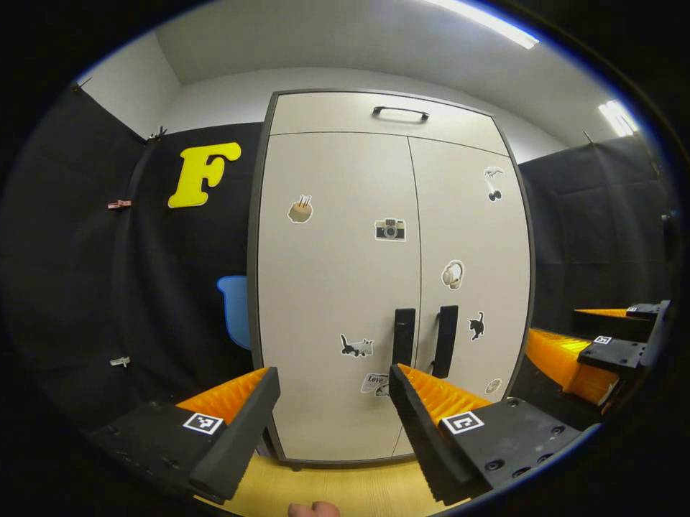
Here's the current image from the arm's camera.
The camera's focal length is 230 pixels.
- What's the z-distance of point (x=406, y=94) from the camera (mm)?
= 397
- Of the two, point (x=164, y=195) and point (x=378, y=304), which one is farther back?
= point (x=164, y=195)
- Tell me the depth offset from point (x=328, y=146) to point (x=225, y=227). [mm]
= 356
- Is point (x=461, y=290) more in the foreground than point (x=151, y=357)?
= Yep
